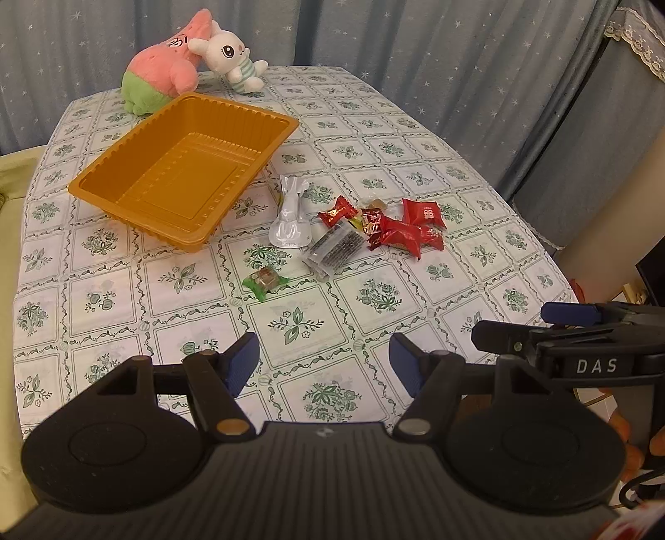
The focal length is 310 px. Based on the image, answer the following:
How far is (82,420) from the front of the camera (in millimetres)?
49

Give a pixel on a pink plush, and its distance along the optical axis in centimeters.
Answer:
(162, 79), 42.8 centimeters

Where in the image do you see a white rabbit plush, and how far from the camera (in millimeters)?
(233, 56), 502 millimeters

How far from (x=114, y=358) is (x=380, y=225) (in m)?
0.345

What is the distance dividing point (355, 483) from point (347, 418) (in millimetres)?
241

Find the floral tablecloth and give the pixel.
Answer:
[374,299]

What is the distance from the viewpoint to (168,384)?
3.25 inches

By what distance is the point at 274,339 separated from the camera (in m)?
0.296

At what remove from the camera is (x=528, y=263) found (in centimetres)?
43.8

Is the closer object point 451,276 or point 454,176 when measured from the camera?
point 451,276

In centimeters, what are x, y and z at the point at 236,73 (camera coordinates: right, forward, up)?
(-18.1, 53.2, 38.9)

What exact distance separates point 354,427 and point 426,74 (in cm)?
113.8

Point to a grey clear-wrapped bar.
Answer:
(335, 249)

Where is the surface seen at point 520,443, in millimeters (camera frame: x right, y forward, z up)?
(41, 47, -38)

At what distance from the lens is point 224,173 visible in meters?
0.422

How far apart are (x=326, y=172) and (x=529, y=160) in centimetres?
120.1

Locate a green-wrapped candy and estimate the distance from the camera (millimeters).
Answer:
(264, 281), 316 millimeters

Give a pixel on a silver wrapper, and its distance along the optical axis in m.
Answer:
[289,216], 0.373 m

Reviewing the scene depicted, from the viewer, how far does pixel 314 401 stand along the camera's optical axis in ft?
0.872

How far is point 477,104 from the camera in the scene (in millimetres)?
1082

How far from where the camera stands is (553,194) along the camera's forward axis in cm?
103.2

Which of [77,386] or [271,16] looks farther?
[271,16]

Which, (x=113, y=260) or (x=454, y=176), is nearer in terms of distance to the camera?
(x=113, y=260)
